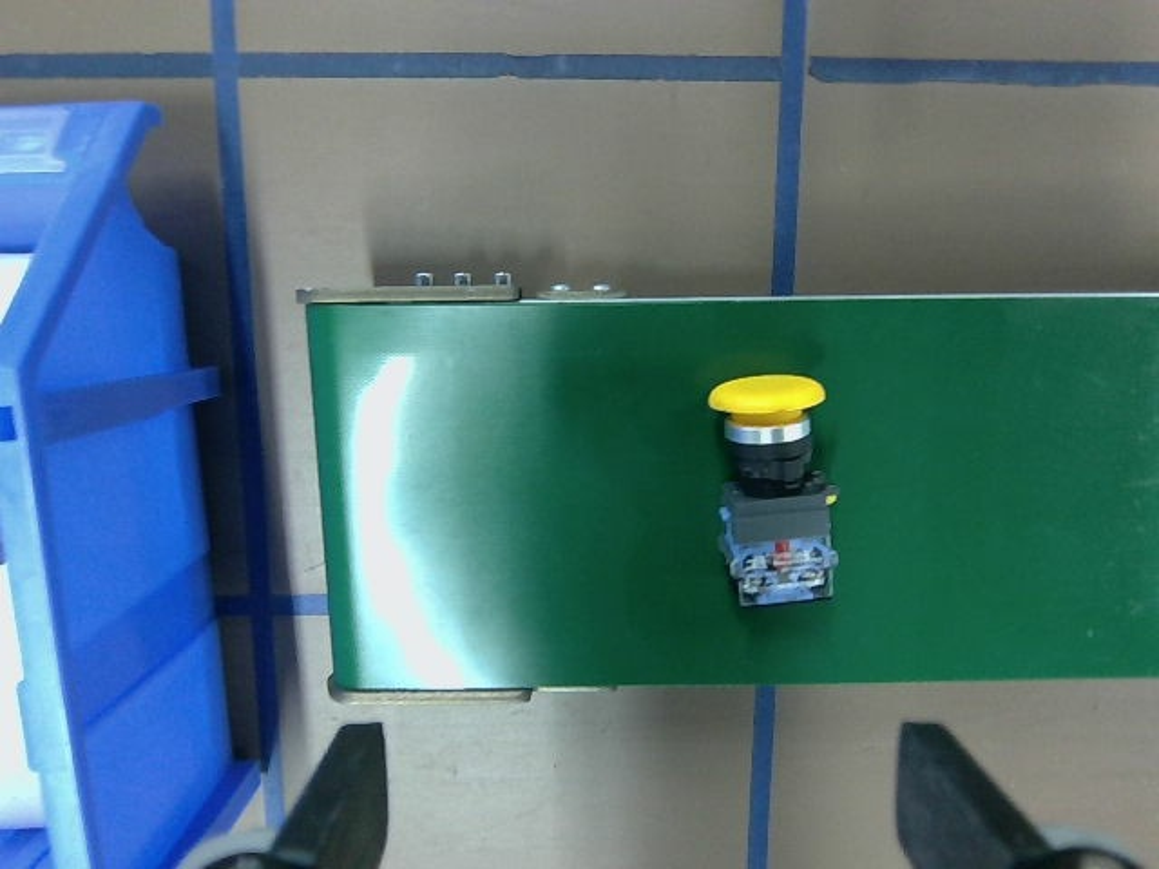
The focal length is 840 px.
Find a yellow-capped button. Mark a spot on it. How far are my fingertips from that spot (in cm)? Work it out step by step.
Where the fingertips would meet: pixel (649, 739), depth ≈ 16.0 cm
Yellow-capped button: pixel (766, 399), depth ≈ 30.0 cm
Forward = object depth - fingertip depth = 30.0 - 16.0 = 14.0 cm
Right of the fingertips ≈ 5.3 cm
Down from the fingertips ≈ -7.1 cm
Total distance = sqrt(forward^2 + right^2 + down^2) = sqrt(14.0^2 + 5.3^2 + (-7.1)^2) = 16.6 cm
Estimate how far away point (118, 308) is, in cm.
30.3
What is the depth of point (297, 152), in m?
0.361
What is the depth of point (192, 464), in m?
0.365
